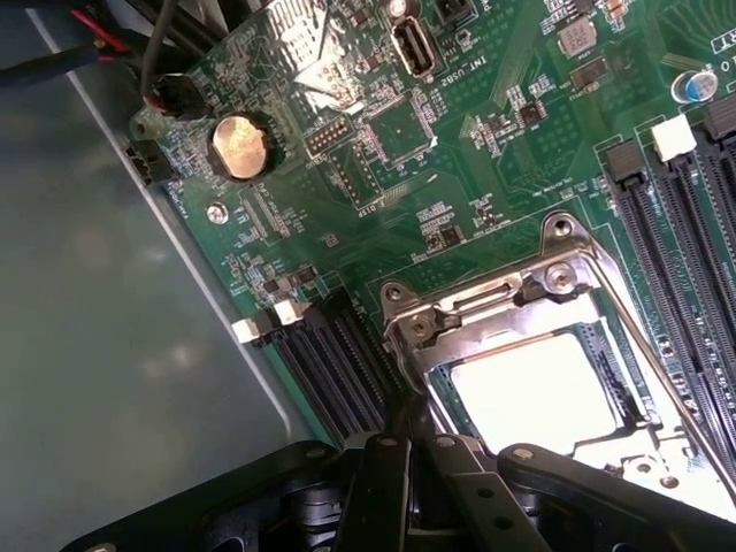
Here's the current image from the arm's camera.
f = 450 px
Input: What distance is the green printed circuit motherboard located at 460,160 from the camera at in centimetres? A rough figure will do.
Output: About 13cm.
Input: What distance is the upright silver USB port located at 413,48 from the camera at in centimetres? A rough figure will do.
Output: About 11cm.
Input: What distance is pixel 419,285 from the camera at in centimetres? A rough figure will do.
Output: About 15cm.
Input: What distance is pixel 374,319 from the camera at in centimetres? A rough figure will do.
Output: About 16cm.
Input: What distance is pixel 381,288 from the camera at in centimetres? A rough figure will do.
Output: About 15cm.
Input: What distance is pixel 696,453 from the camera at in centimetres? A rough figure will do.
Output: About 14cm.
Input: Depth to pixel 219,345, please. Answer in centimetres. A rough figure will do.
Output: About 17cm.
Input: Distance of the upright silver USB port located at 413,48 relative to the green printed circuit motherboard located at 460,160 in centimetres? A rough figure will do.
Output: About 3cm.
